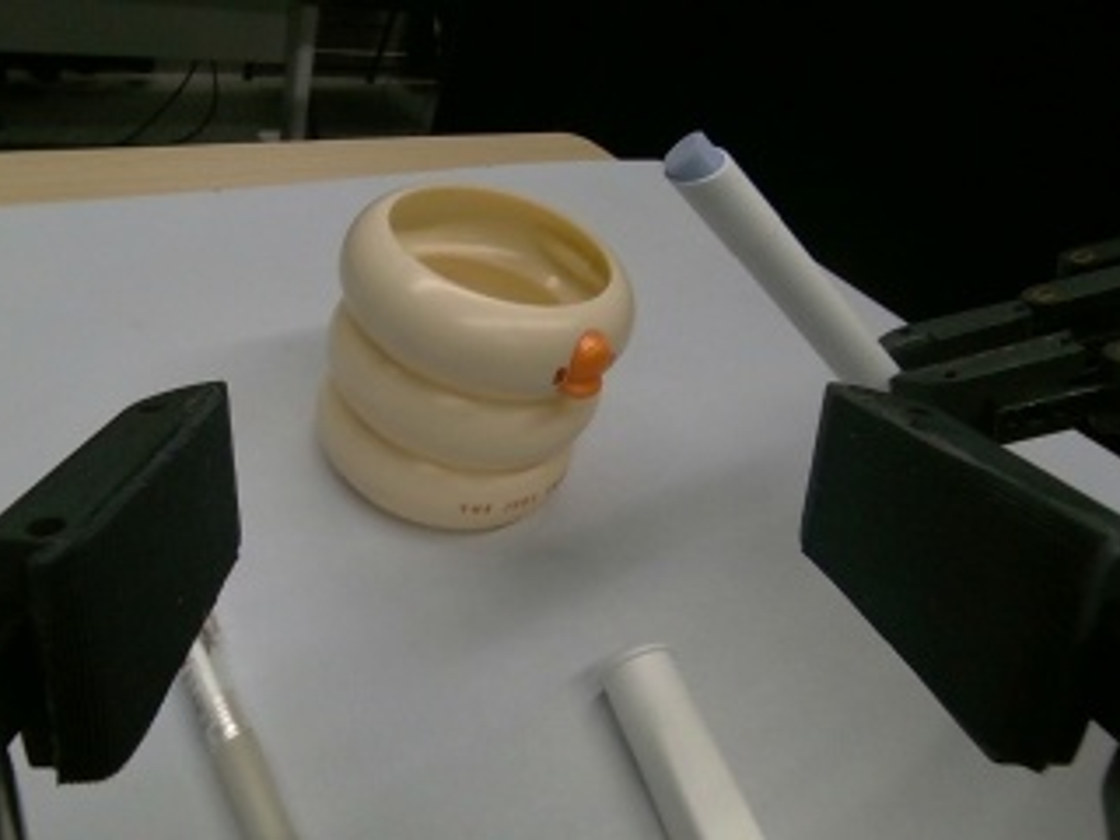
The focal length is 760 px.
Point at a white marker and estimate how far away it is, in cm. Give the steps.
Pixel: (701, 806)
Edges: (642, 770), (708, 737)
Apparent size = sqrt((708 - 642)^2 + (770 - 737)^2) = 74 px
Physical size: about 2.2 cm
Depth = focal length * physical size / apparent size = 760 * 2.2 / 74 = 22.6 cm
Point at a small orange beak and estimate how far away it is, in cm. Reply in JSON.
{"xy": [579, 376], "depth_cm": 23.8}
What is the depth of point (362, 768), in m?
0.215
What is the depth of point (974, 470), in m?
0.076
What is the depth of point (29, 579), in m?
0.068
